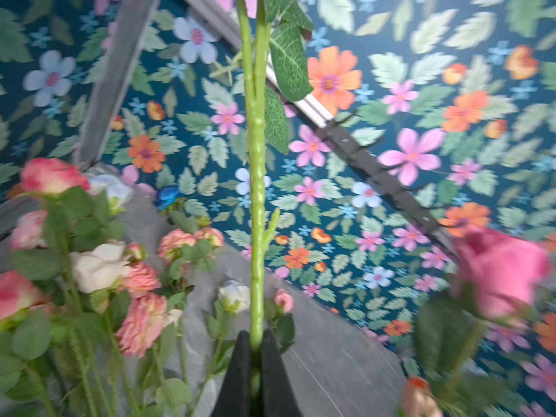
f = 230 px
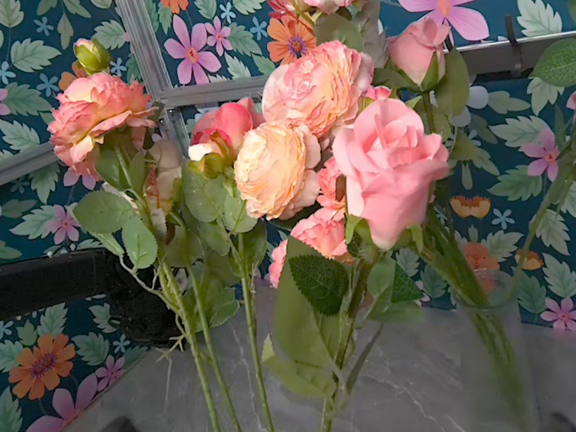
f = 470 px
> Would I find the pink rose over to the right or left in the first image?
left
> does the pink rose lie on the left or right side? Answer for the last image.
right
